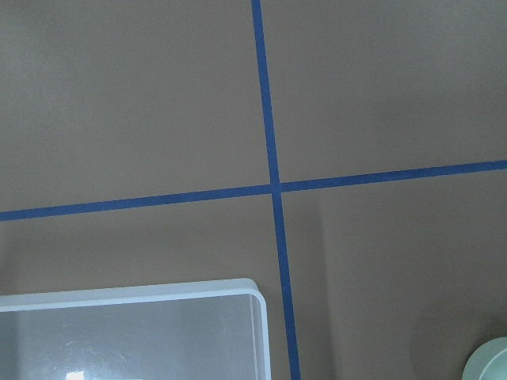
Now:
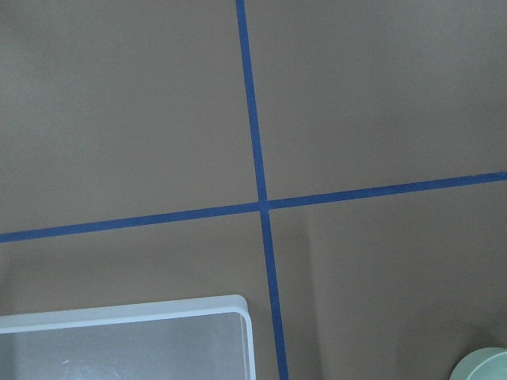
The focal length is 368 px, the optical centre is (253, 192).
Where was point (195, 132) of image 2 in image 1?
[206, 111]
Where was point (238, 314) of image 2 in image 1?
[250, 297]
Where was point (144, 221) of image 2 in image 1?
[152, 201]
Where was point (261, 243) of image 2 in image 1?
[273, 226]
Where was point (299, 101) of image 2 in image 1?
[315, 81]
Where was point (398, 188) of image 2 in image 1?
[414, 172]
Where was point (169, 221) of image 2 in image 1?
[178, 202]
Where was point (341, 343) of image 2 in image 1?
[352, 330]
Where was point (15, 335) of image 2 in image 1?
[18, 316]
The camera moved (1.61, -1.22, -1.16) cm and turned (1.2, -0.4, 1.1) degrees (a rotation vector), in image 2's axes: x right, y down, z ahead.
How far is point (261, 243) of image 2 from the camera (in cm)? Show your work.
Match in image 1: (273, 226)
Lens distortion: small
With the camera's turn undone = (273, 226) rotated by (-1.2, 0.4, -1.1) degrees = (276, 233)
Disparity in x = 276 - 261 = 15 px
Pixels from centre = 276 - 253 = 23 px
Depth = (focal length · move right - pixels from centre · move ahead) / disparity = (368 · 1.61 - 23 · (-1.16)) / 15 = (592.48 - (-26.68)) / 15 = 619.16 / 15 = 41.3 cm
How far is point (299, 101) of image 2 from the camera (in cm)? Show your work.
Match in image 1: (315, 81)
Lens distortion: small
With the camera's turn undone = (315, 81) rotated by (-1.2, 0.4, -1.1) degrees = (315, 88)
Disparity in x = 315 - 299 = 16 px
Pixels from centre = 315 - 253 = 62 px
Depth = (focal length · move right - pixels from centre · move ahead) / disparity = (368 · 1.61 - 62 · (-1.16)) / 16 = (592.48 - (-71.92)) / 16 = 664.4 / 16 = 41.5 cm
